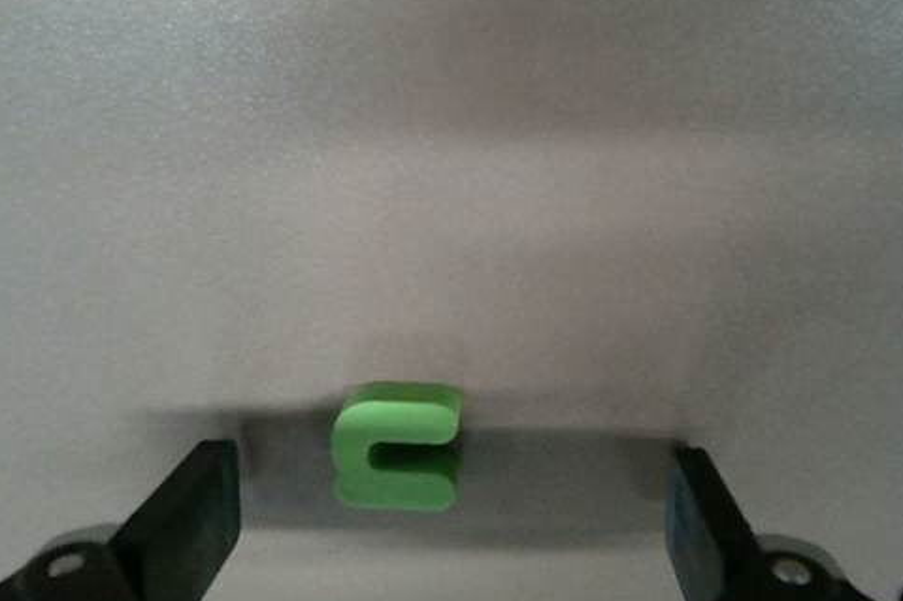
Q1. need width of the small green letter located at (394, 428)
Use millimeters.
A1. 23mm.

